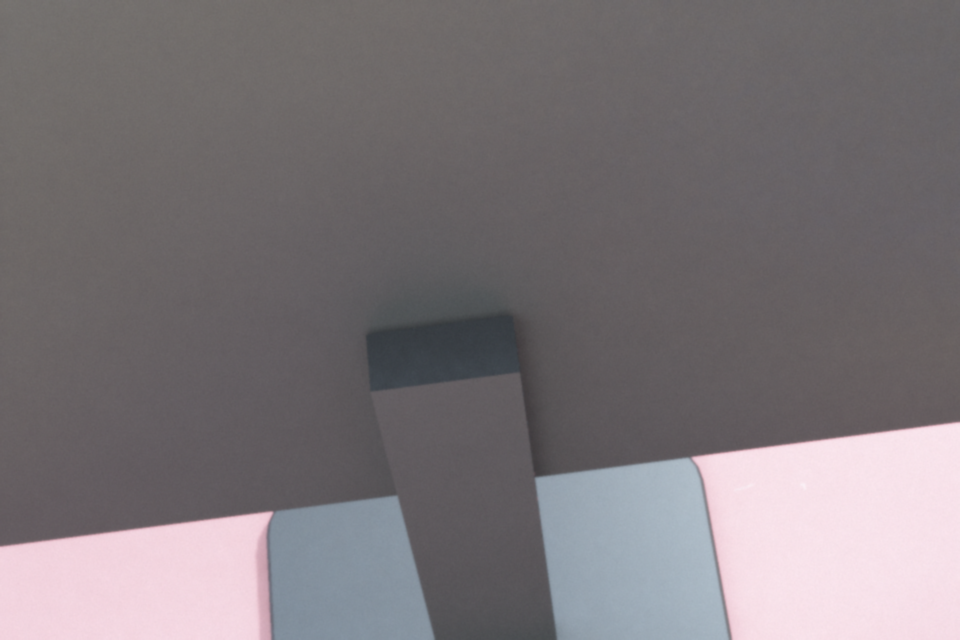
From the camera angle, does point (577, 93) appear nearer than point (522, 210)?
Yes

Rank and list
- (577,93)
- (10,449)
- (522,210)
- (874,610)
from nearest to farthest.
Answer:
(577,93) < (522,210) < (10,449) < (874,610)

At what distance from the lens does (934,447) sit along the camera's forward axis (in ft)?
3.403

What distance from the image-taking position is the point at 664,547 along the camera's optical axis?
1.010m

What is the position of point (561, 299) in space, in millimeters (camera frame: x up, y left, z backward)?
(8, -30, -765)

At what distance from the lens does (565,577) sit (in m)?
1.006

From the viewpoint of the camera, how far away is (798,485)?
1.033 m

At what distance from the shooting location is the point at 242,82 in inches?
25.39

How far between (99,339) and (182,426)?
70 mm

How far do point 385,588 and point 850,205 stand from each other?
372mm

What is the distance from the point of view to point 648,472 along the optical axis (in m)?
1.033

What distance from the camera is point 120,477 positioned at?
84.3cm

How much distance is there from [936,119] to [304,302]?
0.760 feet

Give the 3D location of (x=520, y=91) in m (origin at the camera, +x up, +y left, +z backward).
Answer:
(0.073, -0.013, -0.662)

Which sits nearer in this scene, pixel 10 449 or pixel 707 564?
pixel 10 449

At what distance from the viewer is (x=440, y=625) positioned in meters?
0.929

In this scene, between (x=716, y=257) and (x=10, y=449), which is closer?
(x=716, y=257)

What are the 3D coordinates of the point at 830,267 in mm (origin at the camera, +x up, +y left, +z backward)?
(19, -129, -765)

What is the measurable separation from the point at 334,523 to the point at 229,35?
44.8 cm

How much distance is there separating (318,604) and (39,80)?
17.10 inches

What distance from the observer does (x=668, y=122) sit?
683 mm

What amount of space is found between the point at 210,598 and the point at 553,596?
0.562 feet

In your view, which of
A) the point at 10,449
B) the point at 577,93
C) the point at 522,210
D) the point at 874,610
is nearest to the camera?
the point at 577,93
